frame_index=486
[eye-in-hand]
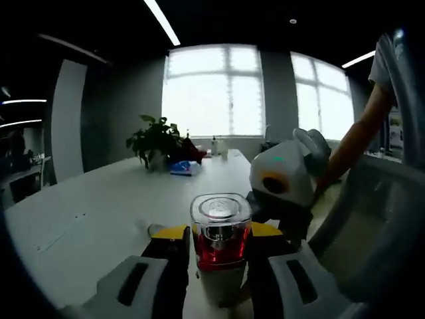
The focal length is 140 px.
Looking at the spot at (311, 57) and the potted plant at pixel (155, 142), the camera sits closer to the potted plant at pixel (155, 142).
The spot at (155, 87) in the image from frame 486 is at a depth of 216 centimeters.
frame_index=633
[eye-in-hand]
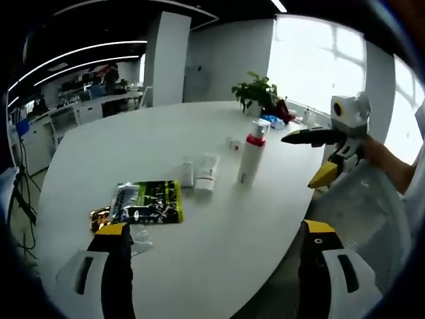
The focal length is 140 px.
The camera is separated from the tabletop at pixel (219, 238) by 22 centimeters.
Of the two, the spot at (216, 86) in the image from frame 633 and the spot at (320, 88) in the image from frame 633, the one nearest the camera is the spot at (320, 88) in the image from frame 633.
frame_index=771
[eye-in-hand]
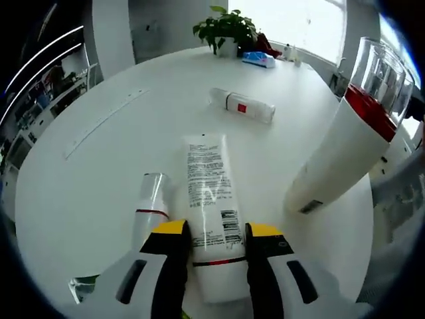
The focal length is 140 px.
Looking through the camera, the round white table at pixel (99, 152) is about 18 centimeters away.
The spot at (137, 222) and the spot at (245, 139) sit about 17 centimeters from each other.
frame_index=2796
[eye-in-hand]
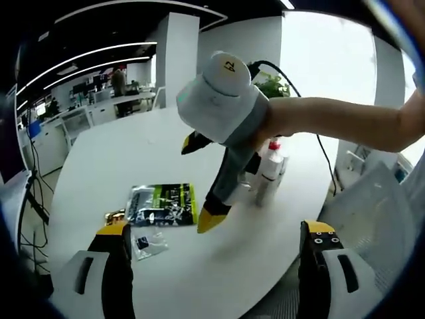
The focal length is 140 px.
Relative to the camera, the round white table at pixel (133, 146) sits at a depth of 50 centimeters.
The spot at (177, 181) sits 35 centimeters from the camera.
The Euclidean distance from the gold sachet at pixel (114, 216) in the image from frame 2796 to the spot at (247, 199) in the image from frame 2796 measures 31 centimeters.
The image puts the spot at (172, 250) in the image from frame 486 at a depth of 7 centimeters.
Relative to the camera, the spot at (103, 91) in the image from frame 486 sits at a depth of 210 centimeters.
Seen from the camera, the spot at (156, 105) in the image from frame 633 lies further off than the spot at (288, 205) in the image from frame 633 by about 224 centimeters.
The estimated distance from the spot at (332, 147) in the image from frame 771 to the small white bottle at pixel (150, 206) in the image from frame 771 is 14 centimeters.
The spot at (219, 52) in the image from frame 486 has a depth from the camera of 207 centimeters.
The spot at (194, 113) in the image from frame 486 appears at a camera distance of 229 centimeters.
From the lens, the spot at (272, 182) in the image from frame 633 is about 37 centimeters away.
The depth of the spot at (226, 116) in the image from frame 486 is 229 centimeters.
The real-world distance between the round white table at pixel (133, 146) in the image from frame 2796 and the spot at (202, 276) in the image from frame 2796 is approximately 52 centimeters.
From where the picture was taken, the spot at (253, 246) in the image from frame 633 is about 21 centimeters away.
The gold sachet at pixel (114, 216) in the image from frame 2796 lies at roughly 23 centimeters from the camera.
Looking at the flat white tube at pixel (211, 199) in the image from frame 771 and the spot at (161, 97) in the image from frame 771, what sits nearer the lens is the flat white tube at pixel (211, 199) in the image from frame 771.
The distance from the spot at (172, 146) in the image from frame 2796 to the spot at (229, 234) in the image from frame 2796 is 38 centimeters.
